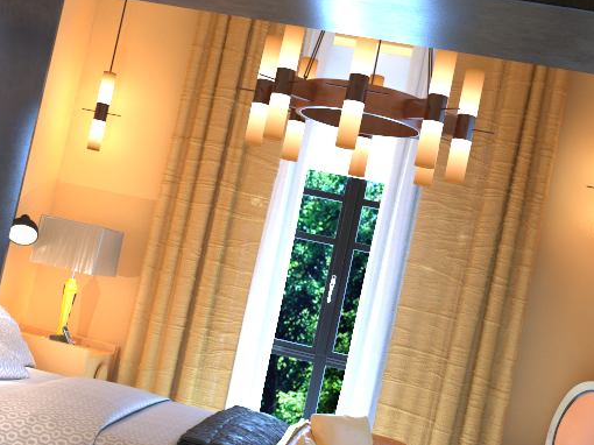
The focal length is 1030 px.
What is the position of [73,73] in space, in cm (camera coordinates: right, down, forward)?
(-152, -102, 694)

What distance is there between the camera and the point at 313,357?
697cm

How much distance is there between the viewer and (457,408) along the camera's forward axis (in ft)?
21.1

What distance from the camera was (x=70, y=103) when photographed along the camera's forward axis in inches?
275

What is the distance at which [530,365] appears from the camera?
6.59 metres

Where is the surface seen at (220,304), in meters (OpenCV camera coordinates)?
(-0.50, 0.53, 6.68)

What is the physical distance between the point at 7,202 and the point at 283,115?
172cm

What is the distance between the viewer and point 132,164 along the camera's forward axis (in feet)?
22.9

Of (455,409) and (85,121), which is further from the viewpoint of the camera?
(85,121)

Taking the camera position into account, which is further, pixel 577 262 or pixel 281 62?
pixel 577 262

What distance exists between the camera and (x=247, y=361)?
6.61 metres

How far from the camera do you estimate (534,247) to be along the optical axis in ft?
21.2

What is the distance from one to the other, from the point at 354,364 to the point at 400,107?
2.42 meters

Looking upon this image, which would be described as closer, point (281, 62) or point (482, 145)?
point (281, 62)

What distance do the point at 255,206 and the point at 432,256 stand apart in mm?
1163

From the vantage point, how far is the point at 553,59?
2985mm

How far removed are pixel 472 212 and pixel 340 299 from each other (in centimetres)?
108

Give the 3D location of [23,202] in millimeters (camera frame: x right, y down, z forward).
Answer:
(-1753, -130, 6509)

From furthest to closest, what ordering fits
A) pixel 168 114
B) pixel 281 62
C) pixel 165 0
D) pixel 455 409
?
pixel 168 114, pixel 455 409, pixel 281 62, pixel 165 0

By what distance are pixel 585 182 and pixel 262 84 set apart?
2.63 m

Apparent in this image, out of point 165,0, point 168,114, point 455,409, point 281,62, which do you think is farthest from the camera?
point 168,114

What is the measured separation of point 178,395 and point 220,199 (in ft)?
4.21

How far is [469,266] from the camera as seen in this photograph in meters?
6.50
